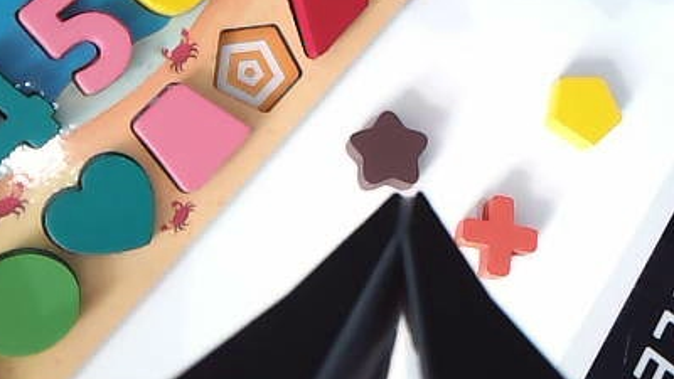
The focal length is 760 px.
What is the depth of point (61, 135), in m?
0.279
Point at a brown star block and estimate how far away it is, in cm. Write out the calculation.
Position in the image: (390, 150)
Edge pixels: (346, 149), (425, 152)
Apparent span = sqrt((425 - 346)^2 + (152 - 149)^2) = 79 px
Actual span ≈ 3.5 cm
Depth = focal length * actual span / apparent span = 760 * 3.5 / 79 = 33.7 cm
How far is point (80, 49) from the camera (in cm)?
28.5
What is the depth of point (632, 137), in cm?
38.9
